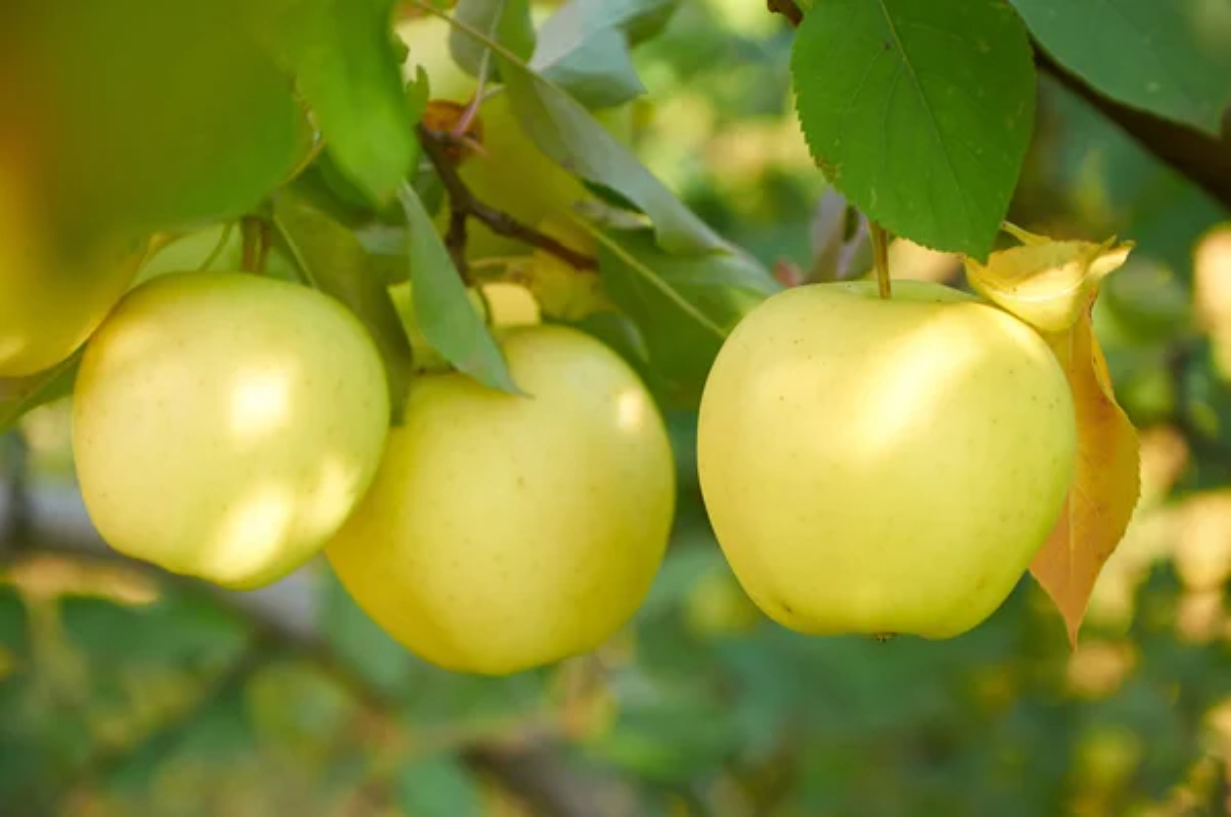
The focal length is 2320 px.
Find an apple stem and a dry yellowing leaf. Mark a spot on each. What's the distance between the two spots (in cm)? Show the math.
Apple stem: pixel (881, 259), depth ≈ 44.8 cm
Dry yellowing leaf: pixel (1102, 421), depth ≈ 47.0 cm
Difference in the image plane ≈ 5.7 cm
Depth difference = 47.0 − 44.8 = 2.2 cm
Distance = √(difference in the image plane² + depth difference²) = √(5.7² + 2.2²) = 6.1 cm
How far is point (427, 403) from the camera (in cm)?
50.1
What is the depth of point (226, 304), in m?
0.45
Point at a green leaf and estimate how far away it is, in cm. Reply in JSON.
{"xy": [593, 150], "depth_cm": 50.7}
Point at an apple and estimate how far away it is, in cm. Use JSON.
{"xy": [883, 458], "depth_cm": 42.2}
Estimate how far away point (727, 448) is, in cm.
43.7
